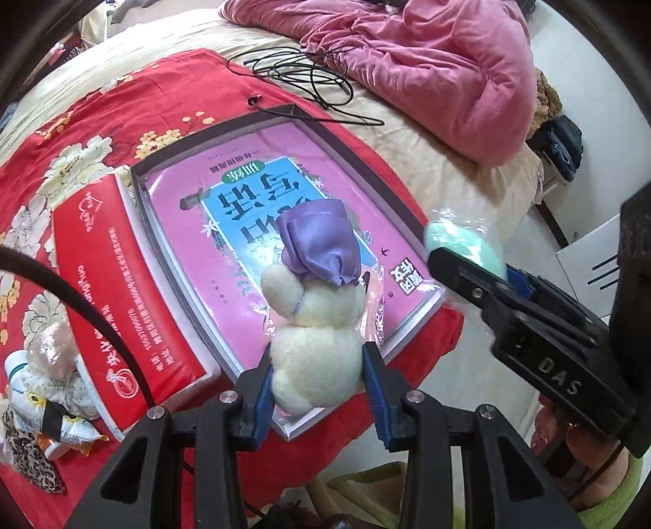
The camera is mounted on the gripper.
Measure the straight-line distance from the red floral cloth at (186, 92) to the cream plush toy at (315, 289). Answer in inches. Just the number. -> 18
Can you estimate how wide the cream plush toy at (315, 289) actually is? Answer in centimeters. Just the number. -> 4
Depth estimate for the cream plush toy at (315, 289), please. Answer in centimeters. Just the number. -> 11
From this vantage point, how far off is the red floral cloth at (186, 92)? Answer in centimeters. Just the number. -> 29
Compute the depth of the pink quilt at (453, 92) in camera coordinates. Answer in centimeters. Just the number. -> 28
